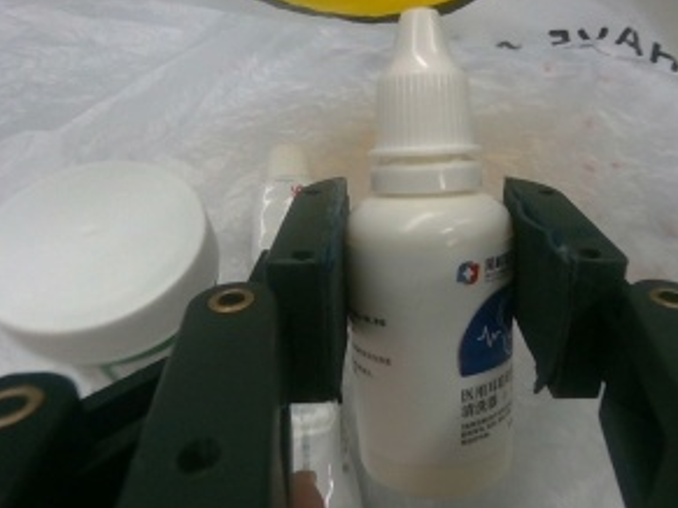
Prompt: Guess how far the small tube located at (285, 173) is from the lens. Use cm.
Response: approximately 15.8 centimeters

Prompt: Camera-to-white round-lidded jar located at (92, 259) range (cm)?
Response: approximately 9.4 centimeters

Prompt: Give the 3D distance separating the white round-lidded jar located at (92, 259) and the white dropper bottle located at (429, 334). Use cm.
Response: approximately 6.2 centimeters

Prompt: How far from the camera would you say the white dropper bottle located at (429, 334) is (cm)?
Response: approximately 9.3 centimeters

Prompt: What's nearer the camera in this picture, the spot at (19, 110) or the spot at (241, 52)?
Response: the spot at (19, 110)

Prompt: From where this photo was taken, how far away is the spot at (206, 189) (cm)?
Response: approximately 17.4 centimeters

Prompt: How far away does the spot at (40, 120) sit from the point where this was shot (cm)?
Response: approximately 18.4 centimeters

